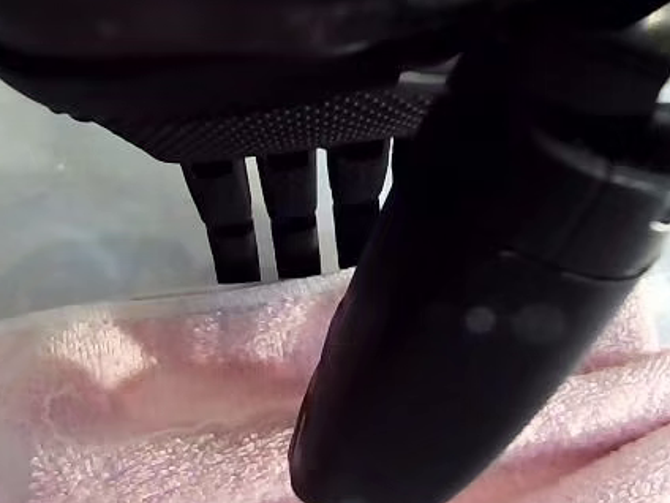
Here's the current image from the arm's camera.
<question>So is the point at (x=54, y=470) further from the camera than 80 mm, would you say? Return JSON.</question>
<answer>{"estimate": true}</answer>
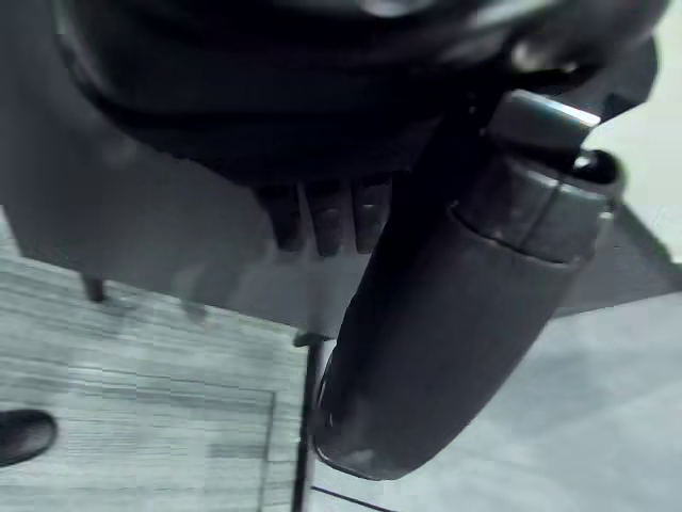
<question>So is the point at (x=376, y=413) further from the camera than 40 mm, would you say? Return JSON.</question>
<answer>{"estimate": true}</answer>
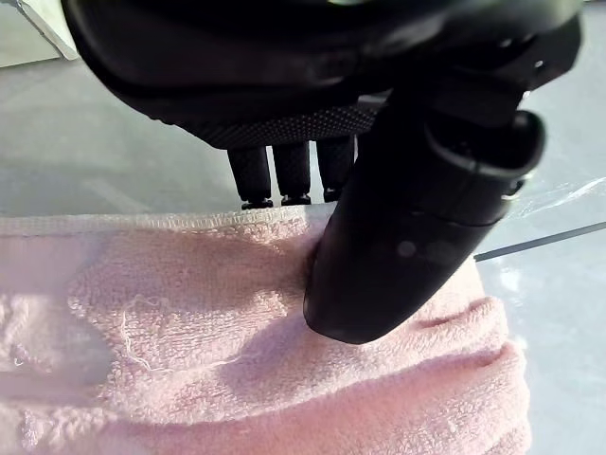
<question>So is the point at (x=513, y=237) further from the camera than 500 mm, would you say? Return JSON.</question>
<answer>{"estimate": false}</answer>
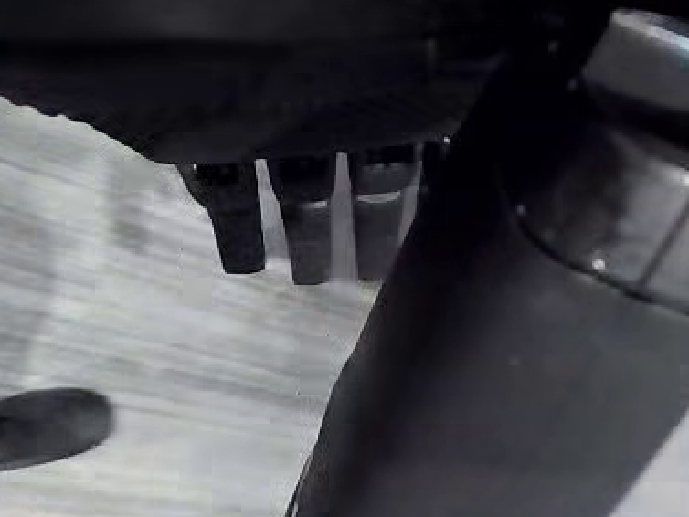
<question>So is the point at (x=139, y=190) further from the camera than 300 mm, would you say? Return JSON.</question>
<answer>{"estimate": true}</answer>
